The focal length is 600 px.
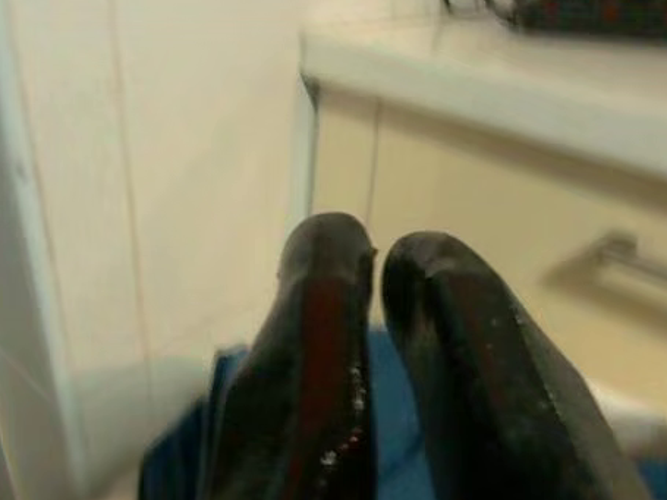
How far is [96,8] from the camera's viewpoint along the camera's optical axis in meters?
0.307

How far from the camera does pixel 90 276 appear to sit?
37.6 centimetres

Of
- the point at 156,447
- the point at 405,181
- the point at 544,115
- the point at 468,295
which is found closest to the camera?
the point at 468,295

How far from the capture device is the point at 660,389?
1.217 feet

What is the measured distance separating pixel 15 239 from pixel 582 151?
1.080 feet

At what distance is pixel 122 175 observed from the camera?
1.192 feet

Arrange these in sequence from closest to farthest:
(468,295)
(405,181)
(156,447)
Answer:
(468,295) → (156,447) → (405,181)

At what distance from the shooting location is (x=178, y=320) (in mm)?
456

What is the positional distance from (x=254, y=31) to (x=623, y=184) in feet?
0.838

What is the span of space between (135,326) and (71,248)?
8.8 centimetres

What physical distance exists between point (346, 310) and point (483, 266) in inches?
0.90

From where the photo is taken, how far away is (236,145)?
0.430 m

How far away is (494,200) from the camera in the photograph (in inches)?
15.69

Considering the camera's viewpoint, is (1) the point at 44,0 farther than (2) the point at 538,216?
No

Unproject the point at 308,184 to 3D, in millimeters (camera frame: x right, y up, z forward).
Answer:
(-22, 57, 508)

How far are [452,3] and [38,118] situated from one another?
407 millimetres

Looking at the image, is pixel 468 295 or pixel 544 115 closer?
pixel 468 295

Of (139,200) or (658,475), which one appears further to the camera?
(139,200)

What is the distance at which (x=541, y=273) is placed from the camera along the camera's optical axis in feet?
1.295

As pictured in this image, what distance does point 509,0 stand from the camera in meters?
0.555

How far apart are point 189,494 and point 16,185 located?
185mm

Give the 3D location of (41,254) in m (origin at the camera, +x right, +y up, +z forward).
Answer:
(-0.170, -0.002, 0.344)

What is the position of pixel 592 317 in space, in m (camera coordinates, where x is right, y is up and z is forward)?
(0.165, -0.043, 0.382)
